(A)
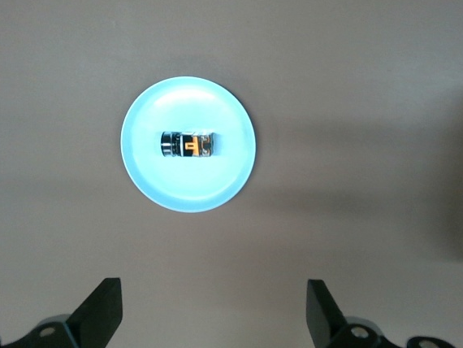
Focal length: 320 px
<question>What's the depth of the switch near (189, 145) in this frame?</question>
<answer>41.2 cm.</answer>
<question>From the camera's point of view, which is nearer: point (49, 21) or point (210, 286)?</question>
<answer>Point (49, 21).</answer>
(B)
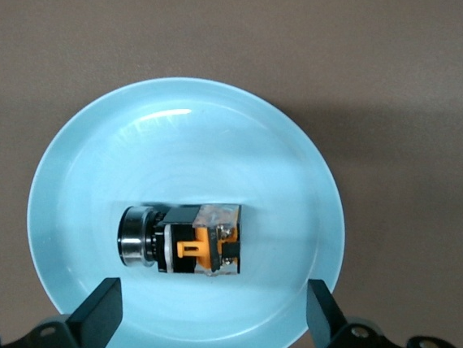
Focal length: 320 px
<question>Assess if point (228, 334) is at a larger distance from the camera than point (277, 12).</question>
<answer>Yes.</answer>
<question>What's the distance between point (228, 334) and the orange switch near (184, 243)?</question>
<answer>8.7 cm.</answer>
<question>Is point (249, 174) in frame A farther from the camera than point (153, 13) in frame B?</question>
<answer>Yes.</answer>
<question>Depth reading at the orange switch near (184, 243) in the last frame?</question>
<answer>16.6 cm.</answer>
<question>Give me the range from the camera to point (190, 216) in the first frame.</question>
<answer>47.3 cm.</answer>
